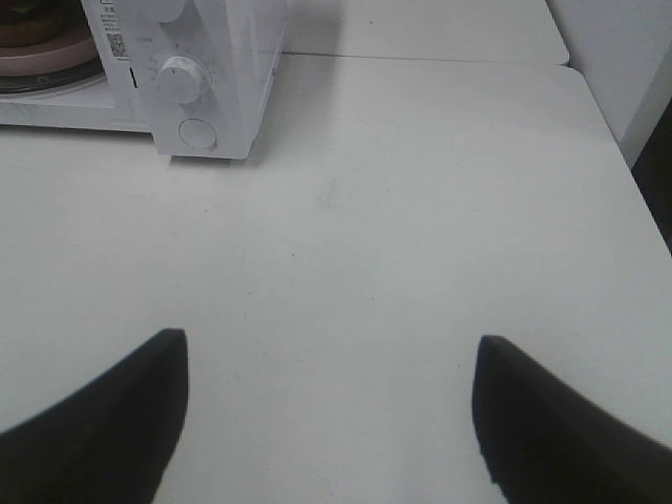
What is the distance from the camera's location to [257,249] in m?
0.47

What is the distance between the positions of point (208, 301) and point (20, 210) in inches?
8.71

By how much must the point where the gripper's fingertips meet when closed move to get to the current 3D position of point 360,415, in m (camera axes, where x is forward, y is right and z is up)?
(0.243, 0.016, -0.094)

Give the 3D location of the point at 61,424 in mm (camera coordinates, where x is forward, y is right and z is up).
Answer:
(73, -38, -26)

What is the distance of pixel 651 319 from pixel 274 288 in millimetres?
301

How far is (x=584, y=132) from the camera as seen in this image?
584mm

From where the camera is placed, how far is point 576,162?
0.55 metres

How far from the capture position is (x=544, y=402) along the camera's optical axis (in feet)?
0.31

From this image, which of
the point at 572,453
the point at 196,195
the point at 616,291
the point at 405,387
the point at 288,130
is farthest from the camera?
the point at 288,130

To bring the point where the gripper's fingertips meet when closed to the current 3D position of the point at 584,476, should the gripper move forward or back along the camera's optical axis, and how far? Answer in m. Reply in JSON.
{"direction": "back", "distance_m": 0.039}

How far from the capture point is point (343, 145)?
1.864ft

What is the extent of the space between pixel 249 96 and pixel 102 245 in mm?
194

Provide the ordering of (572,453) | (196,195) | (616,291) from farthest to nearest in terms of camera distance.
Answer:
(196,195)
(616,291)
(572,453)

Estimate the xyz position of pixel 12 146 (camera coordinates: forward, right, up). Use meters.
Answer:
(0.563, -0.344, 0.092)

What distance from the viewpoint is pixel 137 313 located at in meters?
0.42

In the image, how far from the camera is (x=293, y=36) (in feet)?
2.39

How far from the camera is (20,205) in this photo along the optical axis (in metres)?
0.51

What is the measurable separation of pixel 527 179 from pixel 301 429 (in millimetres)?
335

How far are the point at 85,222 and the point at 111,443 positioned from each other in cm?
46.6

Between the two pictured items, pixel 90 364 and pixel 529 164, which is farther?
pixel 529 164

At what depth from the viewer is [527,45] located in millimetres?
713

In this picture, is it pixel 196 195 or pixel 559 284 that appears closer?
pixel 559 284

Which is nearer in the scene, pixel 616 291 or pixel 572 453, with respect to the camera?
pixel 572 453

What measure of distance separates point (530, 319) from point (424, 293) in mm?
84

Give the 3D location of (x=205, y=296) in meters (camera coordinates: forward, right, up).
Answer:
(0.432, -0.108, -0.052)

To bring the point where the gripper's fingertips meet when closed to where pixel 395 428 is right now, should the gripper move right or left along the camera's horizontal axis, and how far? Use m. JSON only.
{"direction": "right", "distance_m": 0.039}

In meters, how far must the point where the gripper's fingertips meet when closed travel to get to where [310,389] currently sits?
0.27
